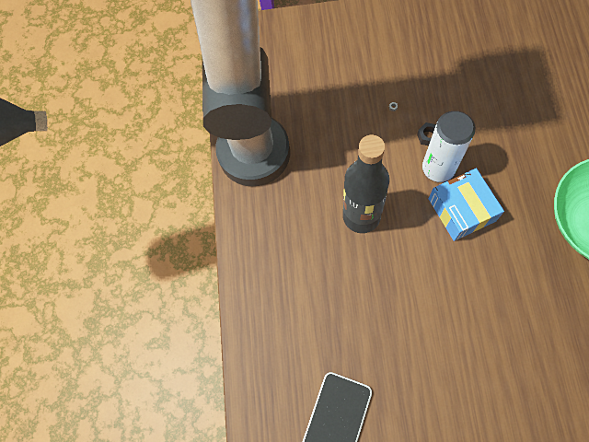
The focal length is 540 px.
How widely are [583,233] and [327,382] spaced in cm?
44.4

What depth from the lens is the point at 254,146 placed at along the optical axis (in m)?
0.808

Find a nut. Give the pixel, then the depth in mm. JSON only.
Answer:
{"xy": [424, 129], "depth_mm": 883}

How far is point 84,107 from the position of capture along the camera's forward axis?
1.799 metres

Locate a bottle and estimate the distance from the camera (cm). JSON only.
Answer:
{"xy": [365, 187], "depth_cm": 69.6}

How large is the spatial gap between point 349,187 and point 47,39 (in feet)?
5.351

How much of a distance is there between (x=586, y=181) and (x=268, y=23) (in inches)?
23.72

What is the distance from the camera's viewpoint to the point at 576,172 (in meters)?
0.810

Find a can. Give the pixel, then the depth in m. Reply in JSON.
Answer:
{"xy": [448, 145], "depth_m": 0.750}

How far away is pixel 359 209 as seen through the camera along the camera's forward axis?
0.751m

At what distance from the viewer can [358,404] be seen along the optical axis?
0.750 m

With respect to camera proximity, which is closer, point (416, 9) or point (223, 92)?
point (223, 92)

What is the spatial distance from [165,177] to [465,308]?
114.1 centimetres

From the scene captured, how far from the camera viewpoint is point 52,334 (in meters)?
1.542

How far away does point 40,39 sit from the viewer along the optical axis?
75.13 inches

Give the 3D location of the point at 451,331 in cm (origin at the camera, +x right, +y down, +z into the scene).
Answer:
(22.7, 15.9, 78.3)

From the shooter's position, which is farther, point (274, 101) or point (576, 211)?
point (274, 101)

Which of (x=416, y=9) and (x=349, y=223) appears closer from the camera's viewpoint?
(x=349, y=223)

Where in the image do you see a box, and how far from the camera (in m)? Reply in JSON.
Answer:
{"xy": [465, 204], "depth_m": 0.801}

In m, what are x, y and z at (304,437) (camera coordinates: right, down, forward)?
(0.013, 0.296, 0.741)

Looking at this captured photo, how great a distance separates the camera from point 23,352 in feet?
5.022
